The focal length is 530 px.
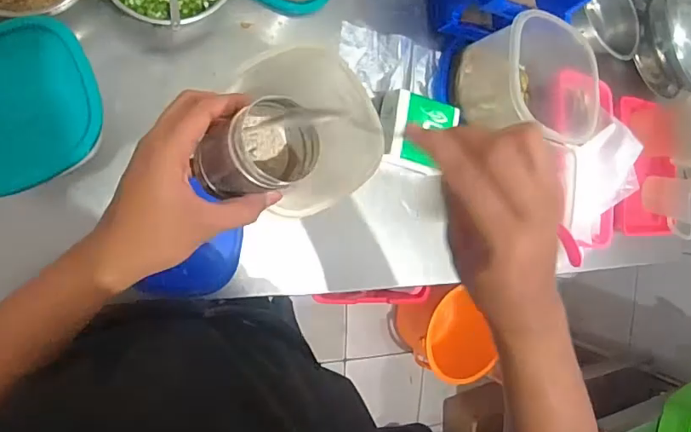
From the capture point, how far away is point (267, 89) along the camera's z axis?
573 mm

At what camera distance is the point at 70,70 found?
1.445 ft

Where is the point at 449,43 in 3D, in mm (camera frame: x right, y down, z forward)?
(176, -269, 793)

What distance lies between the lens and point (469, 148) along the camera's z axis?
0.303 metres

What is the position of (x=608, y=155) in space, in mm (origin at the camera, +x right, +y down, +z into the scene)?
(472, -111, 835)

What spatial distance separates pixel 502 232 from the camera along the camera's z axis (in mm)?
300

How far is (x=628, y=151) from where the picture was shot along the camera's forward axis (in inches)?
32.42

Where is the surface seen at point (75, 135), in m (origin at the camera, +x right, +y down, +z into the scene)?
(-0.251, -0.082, 0.447)

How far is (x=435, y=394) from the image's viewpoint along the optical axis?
1829 mm

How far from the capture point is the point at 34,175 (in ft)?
1.427

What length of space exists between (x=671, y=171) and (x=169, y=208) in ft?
3.498

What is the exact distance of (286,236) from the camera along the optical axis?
0.727 m

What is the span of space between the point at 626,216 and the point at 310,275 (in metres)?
0.686

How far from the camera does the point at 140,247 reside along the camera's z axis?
0.356 meters
